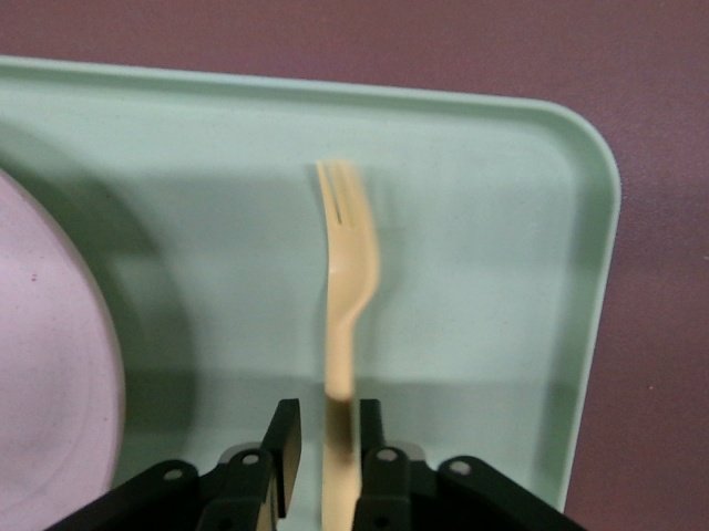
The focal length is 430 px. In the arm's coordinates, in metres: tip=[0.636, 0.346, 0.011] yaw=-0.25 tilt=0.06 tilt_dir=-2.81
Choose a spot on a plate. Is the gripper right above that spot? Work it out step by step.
Plate: at (60, 358)
Spot straight below the gripper: (329, 423)
Error right in the picture ≈ -0.108 m
Error up in the picture ≈ 0.023 m
Picture right, in the arm's axes = (cos(yaw), sin(yaw)) = (cos(-0.25), sin(-0.25)) = (0.969, -0.247)
Picture up, in the arm's axes = (-sin(yaw), cos(yaw)) = (0.247, 0.969)
Move = error right × picture right + error up × picture up = -0.108 × (0.969, -0.247) + 0.023 × (0.247, 0.969) = (-0.099, 0.049) m
New position = tip + move = (0.636, 0.346) + (-0.099, 0.049) = (0.537, 0.395) m
Length of the move = √((-0.099)² + 0.049²) = 0.110 m
Lined up (within 0.02 m)? 0.110 ≥ 0.02, so no
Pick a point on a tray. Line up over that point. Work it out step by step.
Tray: at (175, 176)
Spot straight below the gripper: (329, 423)
Error right in the picture ≈ -0.056 m
Error up in the picture ≈ 0.094 m
Picture right, in the arm's axes = (cos(yaw), sin(yaw)) = (cos(-0.25), sin(-0.25)) = (0.969, -0.247)
Picture up, in the arm's axes = (-sin(yaw), cos(yaw)) = (0.247, 0.969)
Move = error right × picture right + error up × picture up = -0.056 × (0.969, -0.247) + 0.094 × (0.247, 0.969) = (-0.031, 0.105) m
New position = tip + move = (0.636, 0.346) + (-0.031, 0.105) = (0.605, 0.451) m
Length of the move = √((-0.031)² + 0.105²) = 0.109 m
Already lined up (within 0.02 m)? 0.109 ≥ 0.02, so no
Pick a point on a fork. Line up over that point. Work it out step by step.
Fork: at (352, 251)
Spot straight below the gripper: (329, 423)
Error right in the picture ≈ 0.010 m
Error up in the picture ≈ 0.067 m
Picture right, in the arm's axes = (cos(yaw), sin(yaw)) = (cos(-0.25), sin(-0.25)) = (0.969, -0.247)
Picture up, in the arm's axes = (-sin(yaw), cos(yaw)) = (0.247, 0.969)
Move = error right × picture right + error up × picture up = 0.010 × (0.969, -0.247) + 0.067 × (0.247, 0.969) = (0.026, 0.062) m
New position = tip + move = (0.636, 0.346) + (0.026, 0.062) = (0.662, 0.408) m
Length of the move = √(0.026² + 0.062²) = 0.067 m
Already lined up (within 0.02 m)? 0.067 ≥ 0.02, so no
